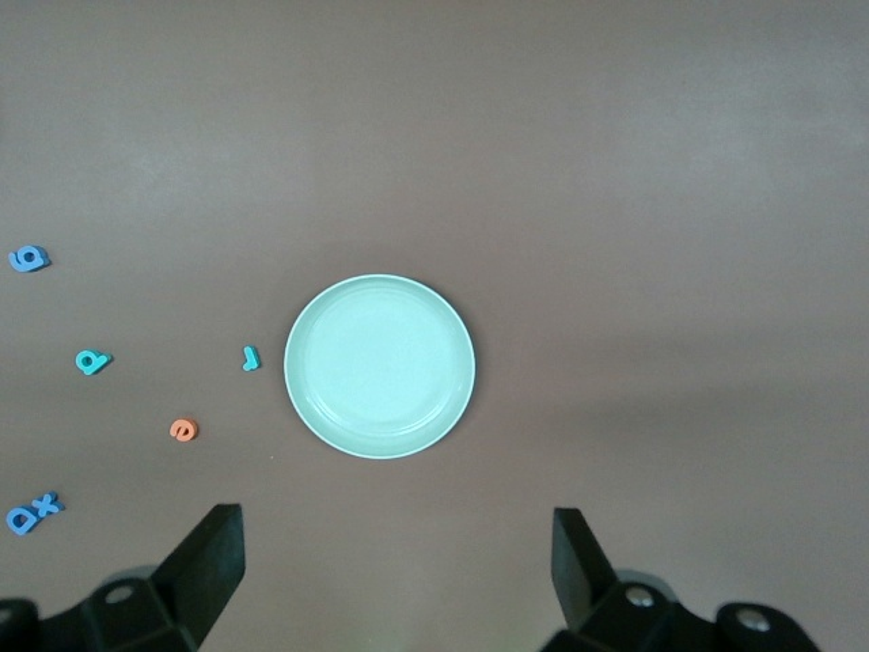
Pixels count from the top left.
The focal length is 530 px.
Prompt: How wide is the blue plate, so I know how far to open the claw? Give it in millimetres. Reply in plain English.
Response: 199 millimetres wide.

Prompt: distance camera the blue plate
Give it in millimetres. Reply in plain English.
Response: It's 568 millimetres away.

